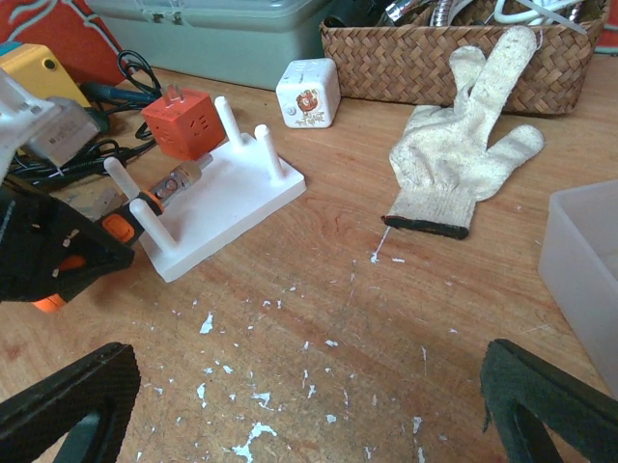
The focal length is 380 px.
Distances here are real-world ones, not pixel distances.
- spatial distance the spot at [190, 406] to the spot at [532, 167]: 13 in
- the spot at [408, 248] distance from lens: 12 in
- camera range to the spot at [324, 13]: 17 in
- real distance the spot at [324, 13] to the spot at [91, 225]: 14 in
